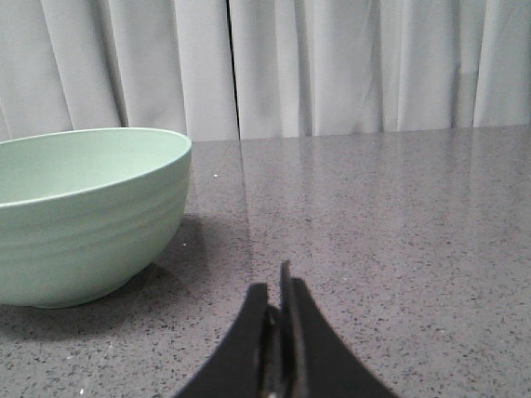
Along where the gripper points, the separation between its tips and the bowl near (79, 208) is 13.6 centimeters.
The left-right offset of the bowl near (79, 208) with respect to the end effector is 10.9 centimeters to the left.
